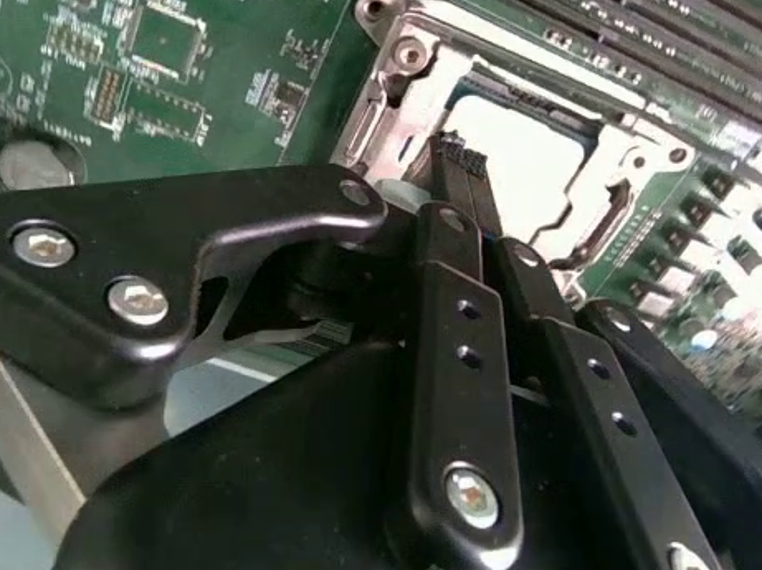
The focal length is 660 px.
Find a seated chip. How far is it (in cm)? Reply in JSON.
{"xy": [166, 38], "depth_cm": 16.6}
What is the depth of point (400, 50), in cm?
16.2
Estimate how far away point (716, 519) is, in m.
0.095
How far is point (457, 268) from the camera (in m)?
0.111
